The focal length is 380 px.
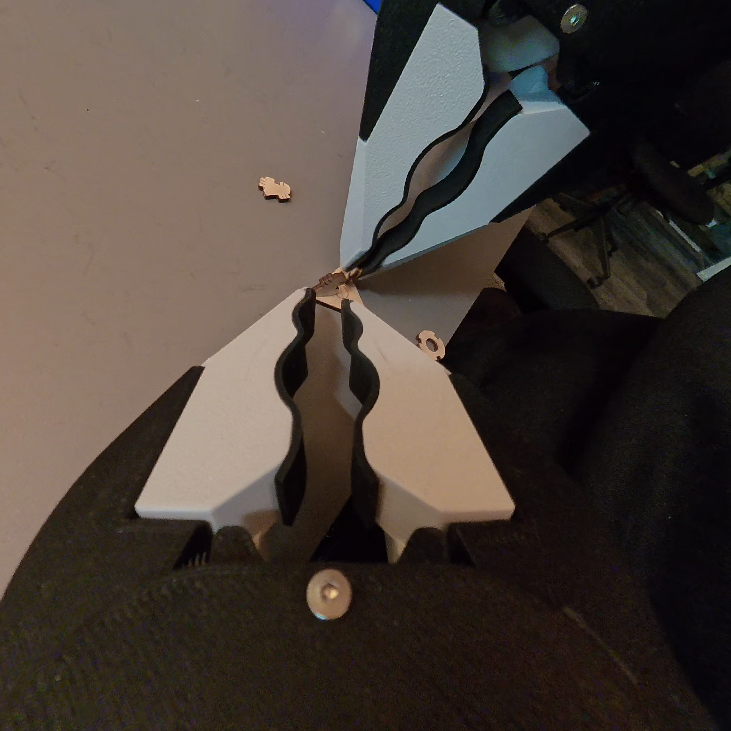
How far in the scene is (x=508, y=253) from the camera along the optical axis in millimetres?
399

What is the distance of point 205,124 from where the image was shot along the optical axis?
0.184 m

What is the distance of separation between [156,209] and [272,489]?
0.140 metres

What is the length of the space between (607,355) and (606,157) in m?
0.128

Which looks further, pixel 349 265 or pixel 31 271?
pixel 349 265

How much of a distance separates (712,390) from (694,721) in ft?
0.485

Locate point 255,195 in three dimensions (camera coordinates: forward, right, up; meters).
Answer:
(0.183, -0.057, 0.087)

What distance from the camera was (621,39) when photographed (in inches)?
3.88

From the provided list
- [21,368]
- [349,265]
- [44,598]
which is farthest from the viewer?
[349,265]

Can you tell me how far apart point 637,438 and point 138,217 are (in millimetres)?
219

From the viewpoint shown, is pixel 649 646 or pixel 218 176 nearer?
pixel 649 646

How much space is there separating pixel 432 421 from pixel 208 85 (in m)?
0.229

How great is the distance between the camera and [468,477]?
0.241 ft

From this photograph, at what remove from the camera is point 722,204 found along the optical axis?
345.5cm

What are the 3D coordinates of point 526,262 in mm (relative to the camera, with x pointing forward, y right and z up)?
(413, 170, 112)

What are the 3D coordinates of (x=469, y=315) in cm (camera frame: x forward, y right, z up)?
(34.2, 9.0, 4.6)

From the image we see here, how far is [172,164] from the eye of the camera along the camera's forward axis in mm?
163

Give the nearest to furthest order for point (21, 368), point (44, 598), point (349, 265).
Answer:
point (44, 598) → point (21, 368) → point (349, 265)

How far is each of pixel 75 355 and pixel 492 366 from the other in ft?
0.649

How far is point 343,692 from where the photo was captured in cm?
4.5

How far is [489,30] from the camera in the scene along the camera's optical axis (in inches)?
4.44

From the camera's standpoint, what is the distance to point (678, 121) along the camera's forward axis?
1.700m
